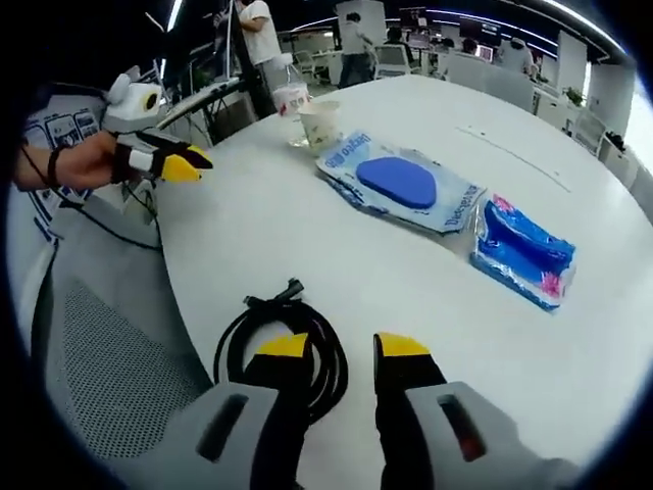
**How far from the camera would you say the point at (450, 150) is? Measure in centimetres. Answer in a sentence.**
Relative to the camera, the point at (450, 150) sits at a depth of 31 cm.

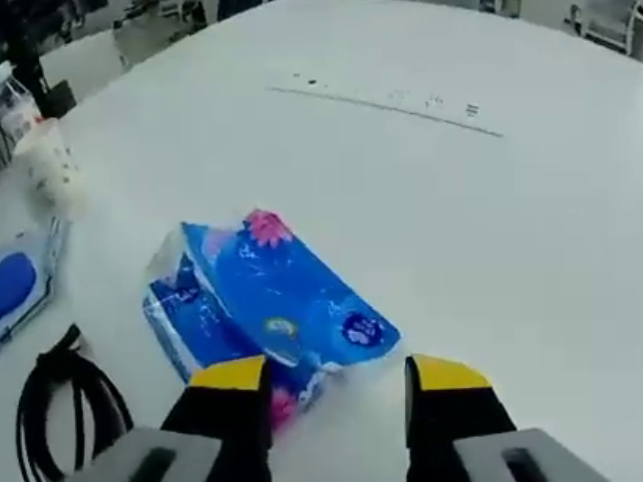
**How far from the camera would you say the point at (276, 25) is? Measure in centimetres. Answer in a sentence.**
Relative to the camera, the point at (276, 25) sits at a depth of 62 cm.

